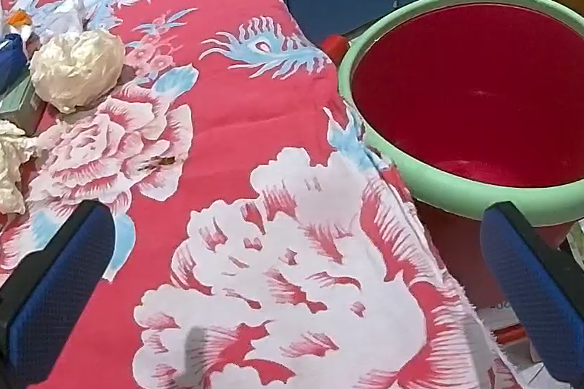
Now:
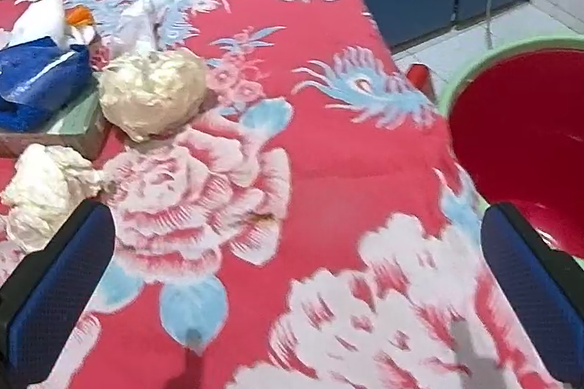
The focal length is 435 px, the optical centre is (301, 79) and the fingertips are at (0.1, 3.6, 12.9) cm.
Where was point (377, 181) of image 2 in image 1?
[270, 122]
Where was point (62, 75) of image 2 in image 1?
[0, 61]
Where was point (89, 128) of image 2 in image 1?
[24, 104]
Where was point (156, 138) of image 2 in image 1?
[81, 109]
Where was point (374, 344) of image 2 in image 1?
[265, 262]
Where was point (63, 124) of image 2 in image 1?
[3, 104]
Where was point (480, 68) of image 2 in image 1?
[388, 27]
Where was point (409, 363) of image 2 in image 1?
[298, 278]
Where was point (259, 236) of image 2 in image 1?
[164, 176]
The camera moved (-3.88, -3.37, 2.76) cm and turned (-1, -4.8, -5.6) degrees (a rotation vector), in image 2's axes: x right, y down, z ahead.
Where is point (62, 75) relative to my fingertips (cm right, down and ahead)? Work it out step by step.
In image 1: (0, 61)
Lens distortion: too large to triangulate
Depth by eye ≈ 23.1 cm
Right of the camera ≈ -14.2 cm
Down from the camera ≈ -0.2 cm
From the fingertips = (right, down, depth) - fingertips = (-14.2, -0.2, 23.1) - (0.1, 3.6, 12.9) = (-14.3, -3.8, 10.2) cm
If I closed now, would that point be between the fingertips? no
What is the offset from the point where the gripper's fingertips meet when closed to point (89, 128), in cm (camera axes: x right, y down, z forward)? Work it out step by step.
In image 1: (24, 104)
Lens distortion: too large to triangulate
Depth by eye ≈ 23.6 cm
Right of the camera ≈ -12.6 cm
Down from the camera ≈ 2.9 cm
From the fingertips = (right, down, depth) - fingertips = (-12.6, 2.9, 23.6) - (0.1, 3.6, 12.9) = (-12.7, -0.7, 10.7) cm
If I closed now, would that point be between the fingertips? no
